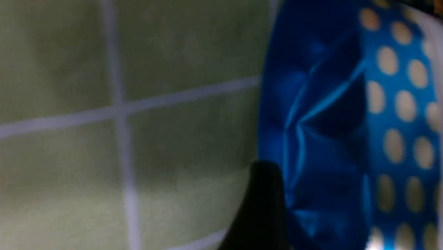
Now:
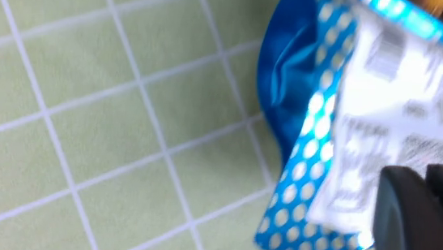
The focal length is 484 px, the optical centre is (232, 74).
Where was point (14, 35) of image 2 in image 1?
out of view
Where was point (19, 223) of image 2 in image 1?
out of view
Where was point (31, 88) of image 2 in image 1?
out of view
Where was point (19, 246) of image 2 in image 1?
out of view
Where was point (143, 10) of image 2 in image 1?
out of view
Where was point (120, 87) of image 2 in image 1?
[74, 109]
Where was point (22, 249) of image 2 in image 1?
out of view
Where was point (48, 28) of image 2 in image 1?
out of view
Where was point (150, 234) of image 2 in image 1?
out of view
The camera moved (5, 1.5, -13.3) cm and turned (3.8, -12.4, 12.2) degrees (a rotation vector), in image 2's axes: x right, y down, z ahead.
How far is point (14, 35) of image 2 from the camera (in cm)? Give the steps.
In image 1: out of view, so can't triangulate
Depth by eye ~ 24.5 cm
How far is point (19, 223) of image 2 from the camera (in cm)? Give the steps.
In image 1: out of view, so can't triangulate
Depth by eye ~ 23.6 cm
